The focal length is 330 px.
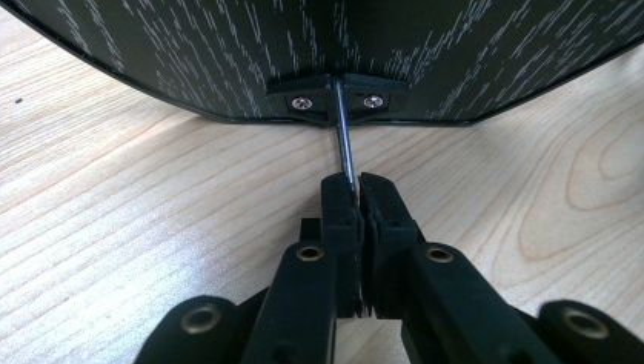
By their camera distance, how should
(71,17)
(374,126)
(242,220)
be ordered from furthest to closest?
1. (374,126)
2. (242,220)
3. (71,17)

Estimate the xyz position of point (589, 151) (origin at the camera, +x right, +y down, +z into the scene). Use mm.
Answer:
(106, -12, 132)

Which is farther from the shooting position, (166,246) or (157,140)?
(157,140)

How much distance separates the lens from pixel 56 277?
102mm

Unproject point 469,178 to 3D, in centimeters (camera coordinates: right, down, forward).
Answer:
(5.5, -0.1, 12.4)

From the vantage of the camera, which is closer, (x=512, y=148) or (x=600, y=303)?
(x=600, y=303)

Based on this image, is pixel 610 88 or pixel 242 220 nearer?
pixel 242 220

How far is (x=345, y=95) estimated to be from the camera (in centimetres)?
9.1

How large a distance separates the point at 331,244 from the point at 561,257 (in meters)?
0.08

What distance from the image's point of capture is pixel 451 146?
13.2cm

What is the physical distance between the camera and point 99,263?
0.342 ft

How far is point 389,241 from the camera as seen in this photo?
0.07m

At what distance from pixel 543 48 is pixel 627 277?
3.07 inches

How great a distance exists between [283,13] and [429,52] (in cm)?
4.1

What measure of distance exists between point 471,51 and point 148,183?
0.11 meters

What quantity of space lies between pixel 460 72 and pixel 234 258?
90mm

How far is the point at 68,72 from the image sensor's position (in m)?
0.15

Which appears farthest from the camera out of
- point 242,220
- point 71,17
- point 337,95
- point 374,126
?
point 374,126

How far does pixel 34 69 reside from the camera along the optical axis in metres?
0.15

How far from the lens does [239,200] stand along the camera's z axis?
11.7cm

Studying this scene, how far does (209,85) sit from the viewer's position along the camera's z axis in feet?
0.31

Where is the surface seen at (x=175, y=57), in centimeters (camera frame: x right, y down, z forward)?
(-4.2, -3.5, 9.5)

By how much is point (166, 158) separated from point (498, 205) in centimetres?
12.3
